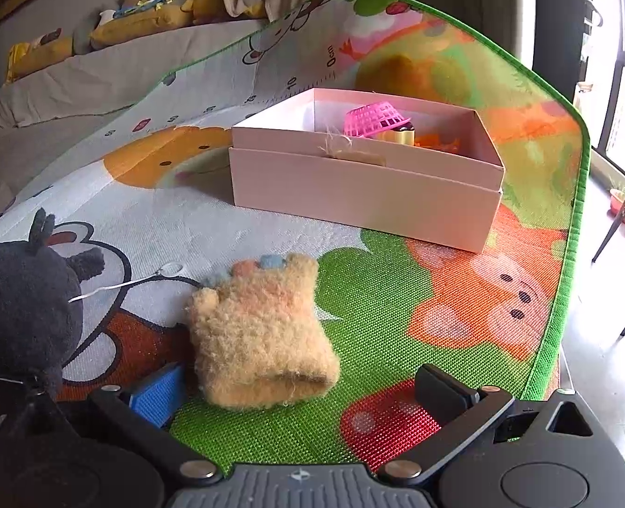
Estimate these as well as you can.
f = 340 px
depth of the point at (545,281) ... 20.7 centimetres.
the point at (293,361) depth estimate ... 12.8 centimetres.
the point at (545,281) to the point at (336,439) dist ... 18.4 centimetres.
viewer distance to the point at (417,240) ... 24.4 centimetres.
